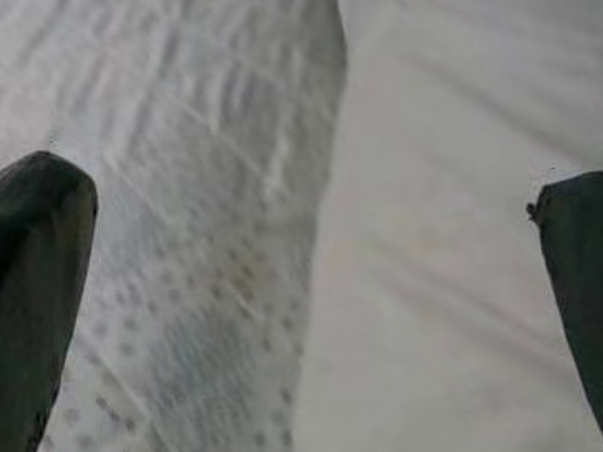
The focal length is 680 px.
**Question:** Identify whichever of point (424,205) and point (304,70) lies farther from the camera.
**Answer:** point (304,70)

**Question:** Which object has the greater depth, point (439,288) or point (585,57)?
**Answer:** point (585,57)

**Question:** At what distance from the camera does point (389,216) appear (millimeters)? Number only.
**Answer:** 336

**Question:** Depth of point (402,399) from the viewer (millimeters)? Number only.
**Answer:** 274

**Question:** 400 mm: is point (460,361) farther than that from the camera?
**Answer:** no

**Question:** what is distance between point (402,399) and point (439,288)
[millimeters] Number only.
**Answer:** 51

